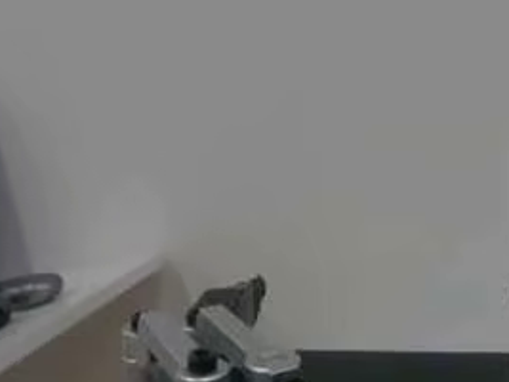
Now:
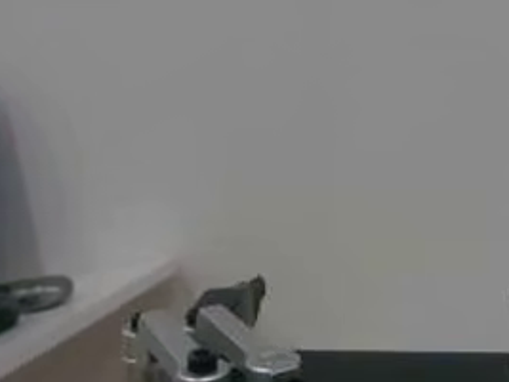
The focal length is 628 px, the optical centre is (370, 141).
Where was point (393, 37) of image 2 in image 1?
[367, 27]
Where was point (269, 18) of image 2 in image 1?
[245, 12]
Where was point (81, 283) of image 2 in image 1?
[70, 279]
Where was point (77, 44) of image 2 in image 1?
[54, 44]
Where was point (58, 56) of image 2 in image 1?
[36, 56]
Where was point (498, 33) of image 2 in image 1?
[469, 20]
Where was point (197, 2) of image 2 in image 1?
out of view
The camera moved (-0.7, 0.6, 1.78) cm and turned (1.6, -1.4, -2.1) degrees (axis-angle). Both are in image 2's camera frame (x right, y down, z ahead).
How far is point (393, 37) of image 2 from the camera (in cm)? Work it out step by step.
In image 1: (367, 27)
Lens distortion: small
Without the rotation = (367, 27) rotated by (-1.6, 1.4, 2.1) degrees = (386, 45)
Disparity in y = 45 - 37 = 8 px, too small to triangulate
Estimated depth ≈ 68.0 cm
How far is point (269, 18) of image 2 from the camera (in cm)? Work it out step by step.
In image 1: (245, 12)
Lens distortion: small
Without the rotation = (245, 12) rotated by (-1.6, 1.4, 2.1) degrees = (266, 27)
Disparity in y = 27 - 18 = 9 px, too small to triangulate
Estimated depth ≈ 70.7 cm
